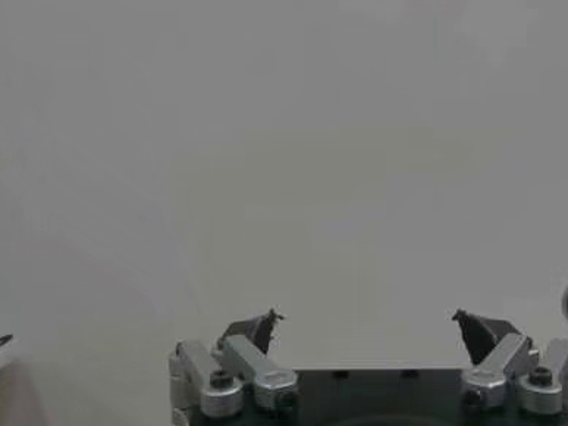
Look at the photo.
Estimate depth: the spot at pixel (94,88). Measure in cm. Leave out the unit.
64.4
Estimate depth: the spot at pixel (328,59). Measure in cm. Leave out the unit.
59.0
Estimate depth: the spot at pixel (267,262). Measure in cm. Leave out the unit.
63.4
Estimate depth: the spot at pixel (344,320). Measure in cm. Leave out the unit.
62.7
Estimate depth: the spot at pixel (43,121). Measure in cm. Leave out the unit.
66.2
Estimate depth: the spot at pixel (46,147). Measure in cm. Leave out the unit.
66.6
